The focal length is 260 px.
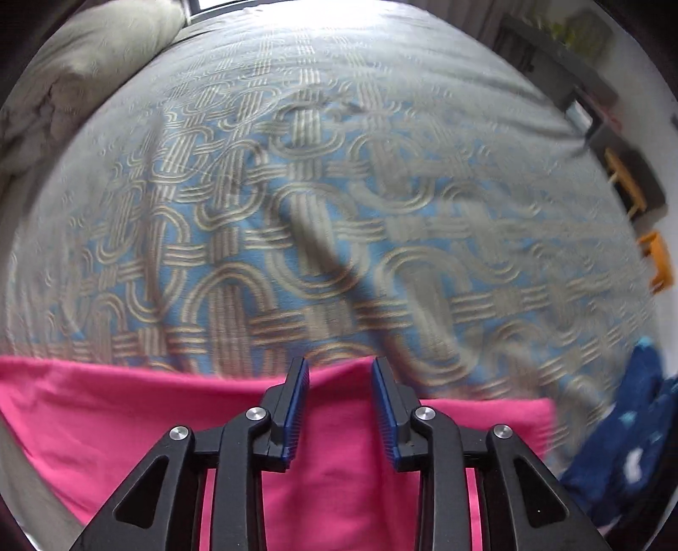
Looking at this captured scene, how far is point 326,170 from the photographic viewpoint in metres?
0.19

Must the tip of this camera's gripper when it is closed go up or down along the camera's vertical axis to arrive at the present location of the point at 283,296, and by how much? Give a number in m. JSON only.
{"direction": "up", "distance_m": 0.035}

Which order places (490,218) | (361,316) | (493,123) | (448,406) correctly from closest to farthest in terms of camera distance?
1. (448,406)
2. (361,316)
3. (490,218)
4. (493,123)

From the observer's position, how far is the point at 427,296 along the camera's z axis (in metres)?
0.16

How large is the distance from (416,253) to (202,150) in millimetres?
218

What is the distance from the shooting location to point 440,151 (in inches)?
7.81

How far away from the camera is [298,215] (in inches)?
6.82

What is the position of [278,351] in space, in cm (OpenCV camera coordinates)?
(-3.6, 3.3, 14.6)

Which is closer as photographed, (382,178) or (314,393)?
(314,393)

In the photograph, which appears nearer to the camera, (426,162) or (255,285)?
(255,285)

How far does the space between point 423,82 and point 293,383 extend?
0.36 metres

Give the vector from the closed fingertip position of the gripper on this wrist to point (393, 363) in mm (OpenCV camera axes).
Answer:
(29, 4, 16)

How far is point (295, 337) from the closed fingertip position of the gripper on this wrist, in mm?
36

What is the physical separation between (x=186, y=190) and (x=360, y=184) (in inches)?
5.78

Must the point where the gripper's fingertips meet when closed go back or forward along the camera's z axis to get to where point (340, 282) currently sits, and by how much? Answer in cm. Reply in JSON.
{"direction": "forward", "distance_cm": 2.9}

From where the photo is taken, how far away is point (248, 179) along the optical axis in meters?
0.18

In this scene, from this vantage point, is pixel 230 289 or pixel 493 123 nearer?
pixel 230 289

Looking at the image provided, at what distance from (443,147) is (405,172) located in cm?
5.8

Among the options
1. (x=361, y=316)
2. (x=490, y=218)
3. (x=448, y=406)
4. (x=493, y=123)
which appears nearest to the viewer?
(x=448, y=406)

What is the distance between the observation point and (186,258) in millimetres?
164

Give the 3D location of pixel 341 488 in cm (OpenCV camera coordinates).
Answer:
(0.0, 9.9, 10.7)

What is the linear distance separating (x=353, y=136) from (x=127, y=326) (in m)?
0.25

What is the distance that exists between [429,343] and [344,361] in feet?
0.17

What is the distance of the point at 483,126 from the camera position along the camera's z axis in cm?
21.7

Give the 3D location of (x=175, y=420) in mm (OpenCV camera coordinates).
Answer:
(-96, 73, 117)

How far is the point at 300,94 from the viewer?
8.91 inches

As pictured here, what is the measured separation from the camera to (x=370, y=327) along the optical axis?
0.15 metres
